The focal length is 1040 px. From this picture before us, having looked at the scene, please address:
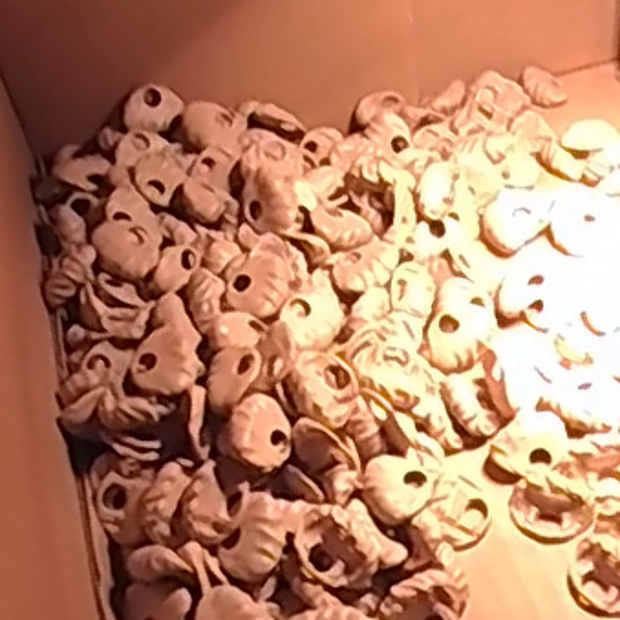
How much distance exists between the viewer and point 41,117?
1.316ft

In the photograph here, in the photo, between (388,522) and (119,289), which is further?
(119,289)

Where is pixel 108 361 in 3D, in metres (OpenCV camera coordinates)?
(-0.063, 0.016, 0.328)

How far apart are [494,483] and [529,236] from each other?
10.5cm

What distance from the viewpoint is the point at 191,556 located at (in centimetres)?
28.2

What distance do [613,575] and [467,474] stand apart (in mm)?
55

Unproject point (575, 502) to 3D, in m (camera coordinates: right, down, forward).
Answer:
(0.078, 0.057, 0.301)

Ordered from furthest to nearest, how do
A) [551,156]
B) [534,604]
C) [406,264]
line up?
[551,156] → [406,264] → [534,604]

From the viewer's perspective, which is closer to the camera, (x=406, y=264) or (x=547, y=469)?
(x=547, y=469)

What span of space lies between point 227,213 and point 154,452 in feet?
0.34

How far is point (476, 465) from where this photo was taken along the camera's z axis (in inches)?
12.69

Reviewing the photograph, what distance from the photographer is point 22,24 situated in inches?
14.81

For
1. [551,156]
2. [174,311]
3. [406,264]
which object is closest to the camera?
[174,311]

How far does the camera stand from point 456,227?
1.249 ft

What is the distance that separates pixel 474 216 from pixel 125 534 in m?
0.17

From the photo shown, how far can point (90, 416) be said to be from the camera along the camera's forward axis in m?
0.31

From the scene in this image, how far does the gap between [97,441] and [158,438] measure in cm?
2.0

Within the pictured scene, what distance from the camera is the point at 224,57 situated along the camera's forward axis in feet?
1.31

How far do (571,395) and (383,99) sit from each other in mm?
164

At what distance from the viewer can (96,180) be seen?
391 mm

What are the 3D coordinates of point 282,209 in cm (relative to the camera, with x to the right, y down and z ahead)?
(-0.9, -3.5, 36.2)

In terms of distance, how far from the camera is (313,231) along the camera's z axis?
1.185ft

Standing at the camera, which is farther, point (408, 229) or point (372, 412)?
point (408, 229)
